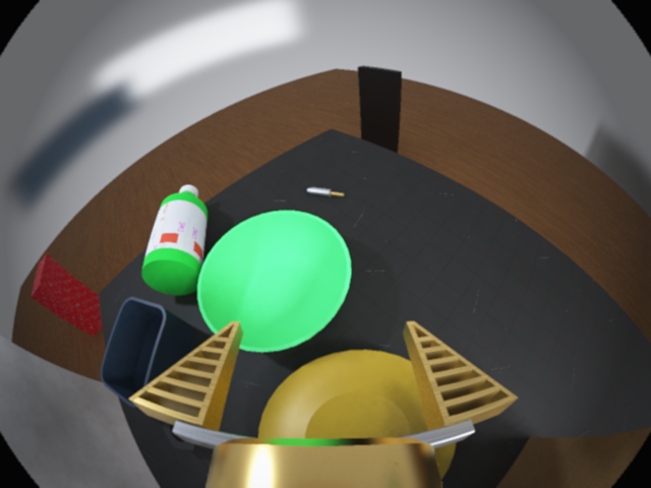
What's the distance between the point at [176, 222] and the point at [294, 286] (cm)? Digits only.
14.7
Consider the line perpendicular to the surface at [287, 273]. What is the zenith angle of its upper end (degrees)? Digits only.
0
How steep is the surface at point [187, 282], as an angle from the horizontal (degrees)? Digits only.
90
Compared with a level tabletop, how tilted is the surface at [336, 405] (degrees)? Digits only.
0
